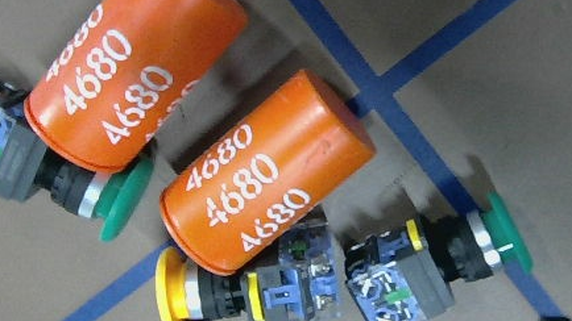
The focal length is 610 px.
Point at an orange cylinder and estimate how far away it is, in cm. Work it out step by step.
Location: (165, 23)
Edge pixels: (83, 22), (178, 101)
Size in pixels = sqrt((178 - 83)^2 + (101 - 22)^2) = 124 px
True size ≈ 4.4 cm
Distance = focal length * true size / size in pixels = 610 * 4.4 / 124 = 21.6 cm
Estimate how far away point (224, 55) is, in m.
0.261
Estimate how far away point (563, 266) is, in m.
0.299
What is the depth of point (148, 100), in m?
0.221
